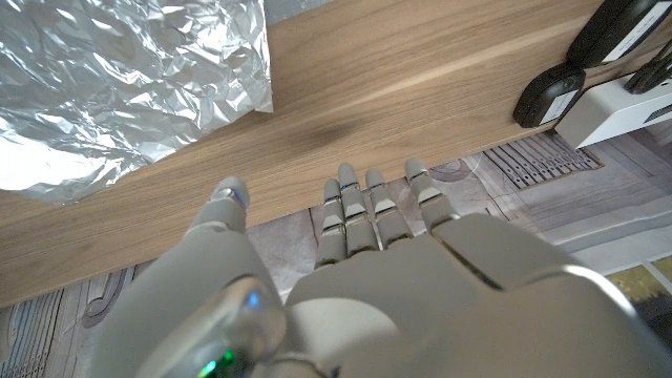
Question: Please verify whether the lens is less than 19cm from the surface at (x=303, y=246). Answer yes or no.
Answer: No.

Question: Out of the surface at (x=119, y=193) and the surface at (x=71, y=123), which is closer in? Use a full sentence.
Answer: The nearer to the camera, of the surface at (x=119, y=193) and the surface at (x=71, y=123), is the surface at (x=71, y=123).

Question: Is the surface at (x=300, y=271) at a shallower depth than the surface at (x=232, y=63)? Answer yes or no.
Answer: No.

Question: Quick one: depth of the surface at (x=386, y=106)? Use a full sentence.
Answer: The z-distance from the camera to the surface at (x=386, y=106) is 26.1cm.

Question: I'm wondering how far the surface at (x=467, y=159) is from the surface at (x=386, y=106). Use a full sentence.
Answer: The vector from the surface at (x=386, y=106) to the surface at (x=467, y=159) has a length of 20.8cm.

Question: From the camera, how far is the surface at (x=467, y=159)? Use a full sentence.
Answer: Seen from the camera, the surface at (x=467, y=159) lies at a depth of 38.5cm.

